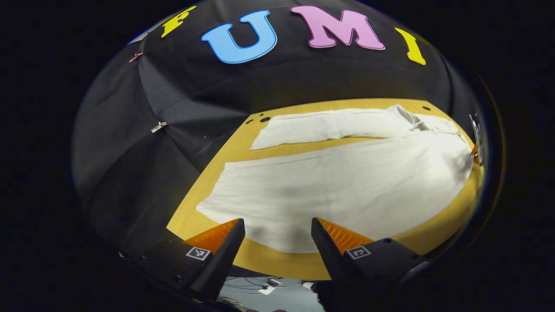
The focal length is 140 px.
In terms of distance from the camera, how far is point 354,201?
0.20m

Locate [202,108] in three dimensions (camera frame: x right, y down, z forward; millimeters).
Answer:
(-418, -324, 651)

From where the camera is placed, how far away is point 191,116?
64.8cm

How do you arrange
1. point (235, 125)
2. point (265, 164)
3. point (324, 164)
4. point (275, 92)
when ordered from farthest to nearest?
point (235, 125)
point (275, 92)
point (265, 164)
point (324, 164)

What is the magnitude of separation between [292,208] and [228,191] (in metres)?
0.17

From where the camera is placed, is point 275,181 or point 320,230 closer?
point 320,230

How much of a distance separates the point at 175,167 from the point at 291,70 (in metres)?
0.81

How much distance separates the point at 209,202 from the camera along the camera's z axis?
12.23 inches

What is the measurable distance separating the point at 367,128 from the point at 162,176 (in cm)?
95.4

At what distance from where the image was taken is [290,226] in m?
0.21

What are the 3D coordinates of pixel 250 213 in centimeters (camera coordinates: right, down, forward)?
(-5.4, 12.4, 25.4)

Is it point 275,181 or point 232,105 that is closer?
point 275,181

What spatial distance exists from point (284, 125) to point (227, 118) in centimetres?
40.1

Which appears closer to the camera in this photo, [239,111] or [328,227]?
[328,227]

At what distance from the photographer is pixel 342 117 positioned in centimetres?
43.6

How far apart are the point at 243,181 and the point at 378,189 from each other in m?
0.31

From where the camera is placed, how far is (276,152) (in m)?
0.40

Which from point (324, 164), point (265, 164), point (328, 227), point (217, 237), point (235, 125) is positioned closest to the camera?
point (217, 237)

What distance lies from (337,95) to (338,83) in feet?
0.24

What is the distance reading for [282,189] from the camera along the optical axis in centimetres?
28.3

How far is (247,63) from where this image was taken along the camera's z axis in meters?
0.45

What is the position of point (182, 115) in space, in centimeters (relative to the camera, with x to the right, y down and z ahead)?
(-53.2, -27.5, 61.5)

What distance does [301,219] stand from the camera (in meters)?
0.21
